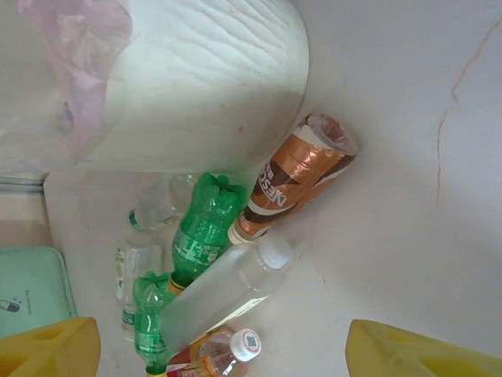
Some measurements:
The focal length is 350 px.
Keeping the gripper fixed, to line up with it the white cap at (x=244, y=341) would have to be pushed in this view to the left.
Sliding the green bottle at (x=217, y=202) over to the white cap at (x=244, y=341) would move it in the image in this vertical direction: down.
